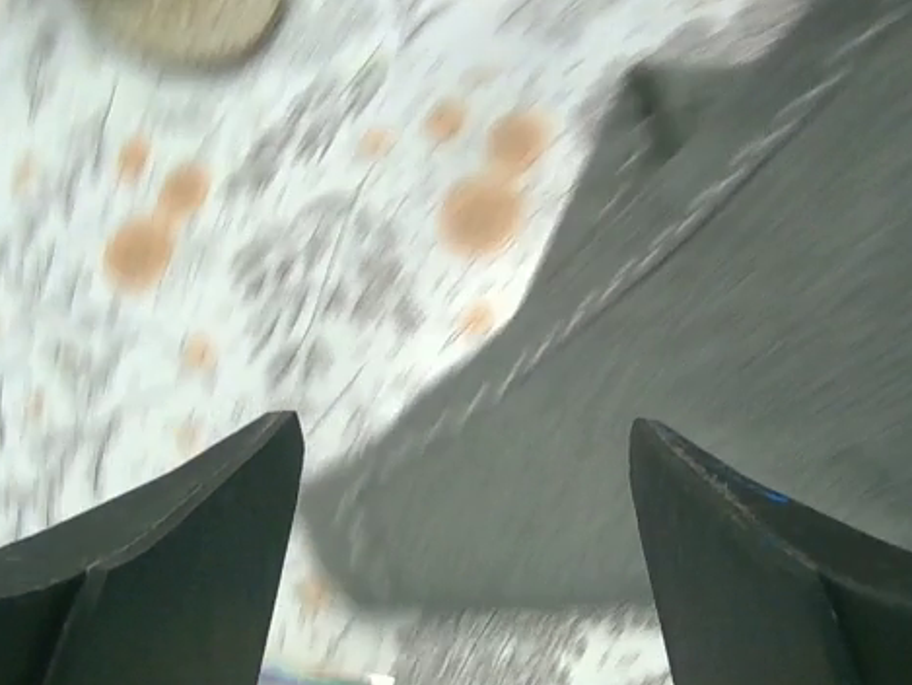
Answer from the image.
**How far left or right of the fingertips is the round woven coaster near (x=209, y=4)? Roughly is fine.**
Left: 144 millimeters

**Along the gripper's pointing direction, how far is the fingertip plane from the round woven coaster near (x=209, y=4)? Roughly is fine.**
326 millimeters

